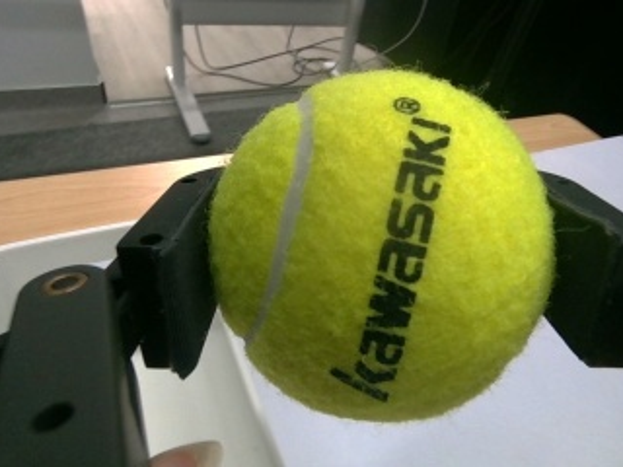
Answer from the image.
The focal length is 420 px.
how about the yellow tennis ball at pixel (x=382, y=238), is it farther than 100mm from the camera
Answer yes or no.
no

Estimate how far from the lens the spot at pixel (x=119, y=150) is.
about 1419mm

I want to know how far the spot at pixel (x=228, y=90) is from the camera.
about 1837mm

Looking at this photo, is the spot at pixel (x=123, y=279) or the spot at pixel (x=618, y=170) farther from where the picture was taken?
the spot at pixel (x=618, y=170)

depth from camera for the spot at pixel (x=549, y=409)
about 273mm

